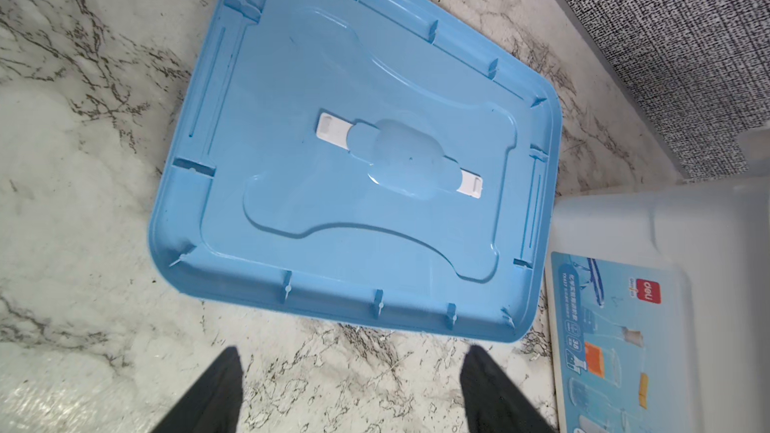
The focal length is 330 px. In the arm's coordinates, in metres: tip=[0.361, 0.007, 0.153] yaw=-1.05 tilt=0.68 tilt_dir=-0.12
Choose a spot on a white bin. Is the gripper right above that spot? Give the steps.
White bin: at (718, 360)
Where the gripper would land: (253, 272)
Error right in the picture ≈ 0.279 m
Error up in the picture ≈ -0.058 m
Picture right, in the arm's axes = (cos(yaw), sin(yaw)) = (cos(-1.05), sin(-1.05)) = (0.498, -0.867)
Picture up, in the arm's axes = (-sin(yaw), cos(yaw)) = (0.867, 0.498)
Move = error right × picture right + error up × picture up = 0.279 × (0.498, -0.867) + (-0.058) × (0.867, 0.498) = (0.089, -0.271) m
New position = tip + move = (0.361, 0.007) + (0.089, -0.271) = (0.450, -0.264) m
Length of the move = √(0.089² + (-0.271)²) = 0.285 m
Lined up (within 0.02 m)? 0.285 ≥ 0.02, so no
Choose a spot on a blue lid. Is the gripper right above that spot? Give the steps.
Blue lid: at (357, 192)
Where the gripper would land: (253, 272)
Error right in the picture ≈ 0.077 m
Error up in the picture ≈ 0.049 m
Picture right, in the arm's axes = (cos(yaw), sin(yaw)) = (cos(-1.05), sin(-1.05)) = (0.498, -0.867)
Picture up, in the arm's axes = (-sin(yaw), cos(yaw)) = (0.867, 0.498)
Move = error right × picture right + error up × picture up = 0.077 × (0.498, -0.867) + 0.049 × (0.867, 0.498) = (0.081, -0.042) m
New position = tip + move = (0.361, 0.007) + (0.081, -0.042) = (0.442, -0.035) m
Length of the move = √(0.081² + (-0.042)²) = 0.091 m
Lined up (within 0.02 m)? 0.091 ≥ 0.02, so no
